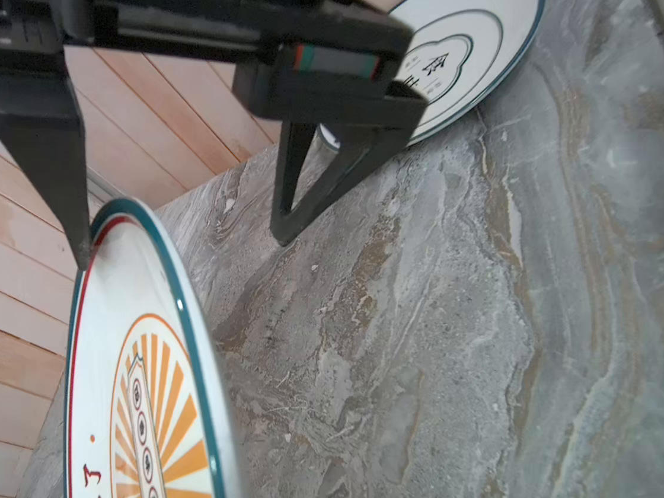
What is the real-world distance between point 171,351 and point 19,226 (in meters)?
0.630

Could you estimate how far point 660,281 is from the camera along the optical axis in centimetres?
24.0

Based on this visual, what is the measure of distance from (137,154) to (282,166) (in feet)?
1.788

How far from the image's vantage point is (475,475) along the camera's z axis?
224 millimetres

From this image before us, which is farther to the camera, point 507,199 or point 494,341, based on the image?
point 507,199

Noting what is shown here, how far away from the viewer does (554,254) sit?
0.272 metres

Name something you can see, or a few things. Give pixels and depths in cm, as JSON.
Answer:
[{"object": "round white orange-sunburst plate", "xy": [157, 425], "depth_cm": 13.4}, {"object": "marbled tabletop", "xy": [489, 363], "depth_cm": 25.2}]

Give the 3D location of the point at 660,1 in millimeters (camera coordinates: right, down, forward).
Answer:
(208, -149, 339)

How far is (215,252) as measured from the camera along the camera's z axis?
46.8 cm

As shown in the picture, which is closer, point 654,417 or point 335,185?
point 335,185

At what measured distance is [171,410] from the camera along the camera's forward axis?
0.126 meters

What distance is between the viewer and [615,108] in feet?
1.007

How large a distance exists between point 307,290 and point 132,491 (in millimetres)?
224

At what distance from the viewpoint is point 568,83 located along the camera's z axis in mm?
336

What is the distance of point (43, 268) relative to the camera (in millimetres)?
577

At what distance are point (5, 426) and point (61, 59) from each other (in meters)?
0.614

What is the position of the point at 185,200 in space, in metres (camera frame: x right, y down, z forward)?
(-0.225, -0.068, 0.585)

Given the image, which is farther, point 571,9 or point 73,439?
point 571,9
